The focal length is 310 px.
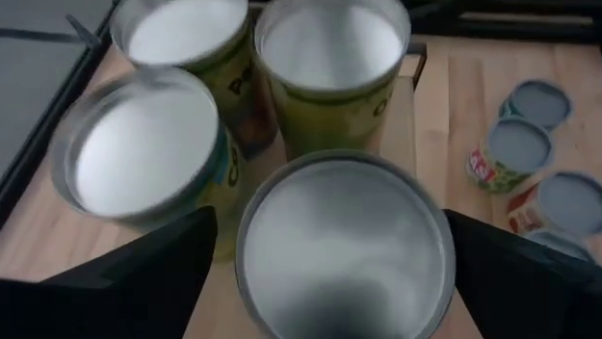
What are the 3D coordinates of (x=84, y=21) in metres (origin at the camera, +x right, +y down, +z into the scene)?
(-0.342, -0.234, 0.493)

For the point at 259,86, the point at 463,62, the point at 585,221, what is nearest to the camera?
the point at 259,86

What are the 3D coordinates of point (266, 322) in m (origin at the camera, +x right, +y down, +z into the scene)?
(-0.010, 0.043, 0.086)

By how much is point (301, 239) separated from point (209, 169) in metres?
0.046

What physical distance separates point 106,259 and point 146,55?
0.107 meters

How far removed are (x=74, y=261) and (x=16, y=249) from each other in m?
0.080

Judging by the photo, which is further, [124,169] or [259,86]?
[259,86]

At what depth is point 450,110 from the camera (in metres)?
0.397

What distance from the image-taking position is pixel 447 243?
90 mm

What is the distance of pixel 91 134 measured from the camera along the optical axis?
0.124 meters

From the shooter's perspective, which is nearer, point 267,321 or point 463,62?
point 267,321

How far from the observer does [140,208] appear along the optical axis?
0.108 m

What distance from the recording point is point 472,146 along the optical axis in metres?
0.372

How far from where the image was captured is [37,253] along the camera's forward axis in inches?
14.43

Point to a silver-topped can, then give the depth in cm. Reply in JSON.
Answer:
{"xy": [343, 247], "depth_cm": 9.3}

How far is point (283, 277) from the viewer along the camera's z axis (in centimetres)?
9.1

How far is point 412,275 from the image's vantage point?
3.48 inches

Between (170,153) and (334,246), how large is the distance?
69 millimetres
